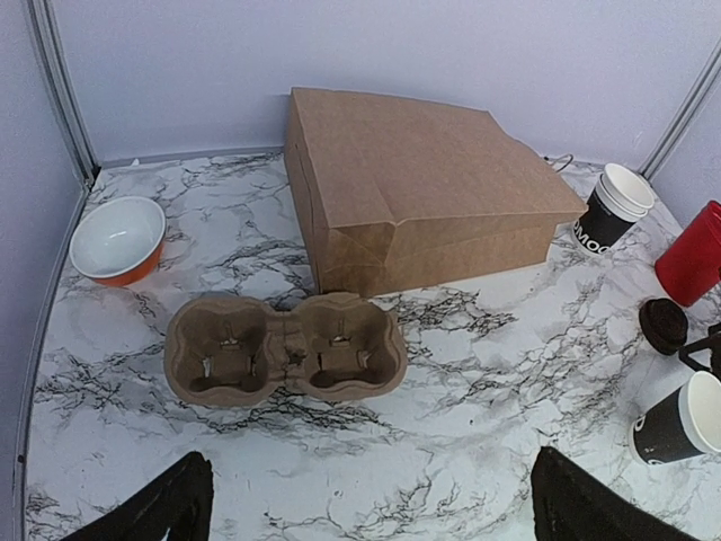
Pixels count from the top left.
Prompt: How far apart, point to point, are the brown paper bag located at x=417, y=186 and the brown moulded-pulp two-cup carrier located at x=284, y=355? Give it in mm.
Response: 200

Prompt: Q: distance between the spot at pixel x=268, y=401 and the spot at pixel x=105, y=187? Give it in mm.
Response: 406

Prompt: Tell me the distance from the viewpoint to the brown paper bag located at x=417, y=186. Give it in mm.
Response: 359

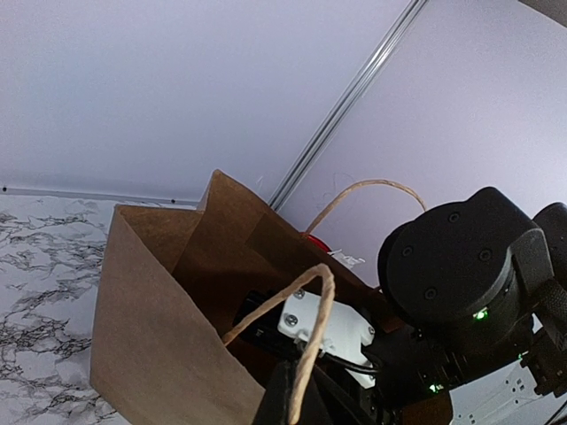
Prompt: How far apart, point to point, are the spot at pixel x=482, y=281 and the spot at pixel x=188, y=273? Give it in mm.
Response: 192

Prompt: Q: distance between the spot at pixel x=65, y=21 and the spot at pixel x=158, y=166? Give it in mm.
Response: 377

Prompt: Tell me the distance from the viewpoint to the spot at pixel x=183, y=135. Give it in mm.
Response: 614

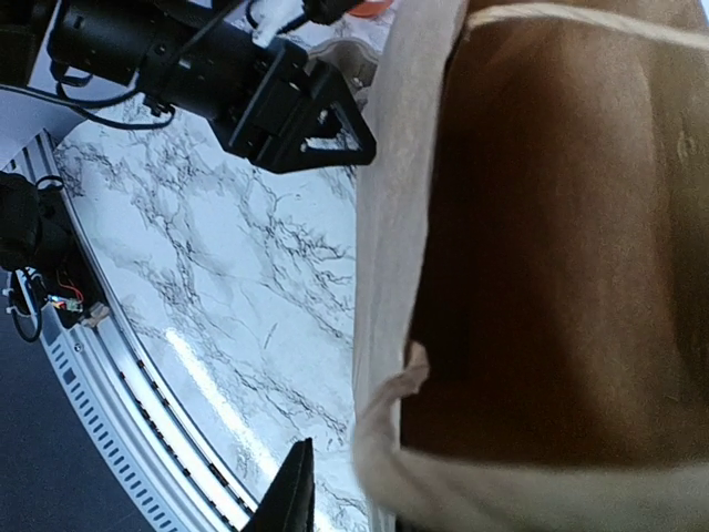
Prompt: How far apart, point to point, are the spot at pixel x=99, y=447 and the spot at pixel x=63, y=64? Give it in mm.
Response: 392

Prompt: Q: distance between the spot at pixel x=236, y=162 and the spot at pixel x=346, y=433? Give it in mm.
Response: 321

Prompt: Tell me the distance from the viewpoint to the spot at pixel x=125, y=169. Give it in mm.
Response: 424

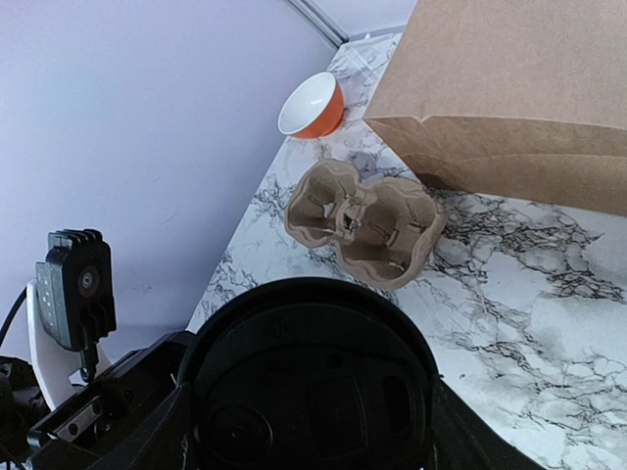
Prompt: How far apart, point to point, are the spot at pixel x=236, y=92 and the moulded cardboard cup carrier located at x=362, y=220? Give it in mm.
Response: 394

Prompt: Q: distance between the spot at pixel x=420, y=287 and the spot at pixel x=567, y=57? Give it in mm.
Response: 230

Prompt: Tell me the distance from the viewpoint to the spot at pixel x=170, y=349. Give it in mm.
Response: 189

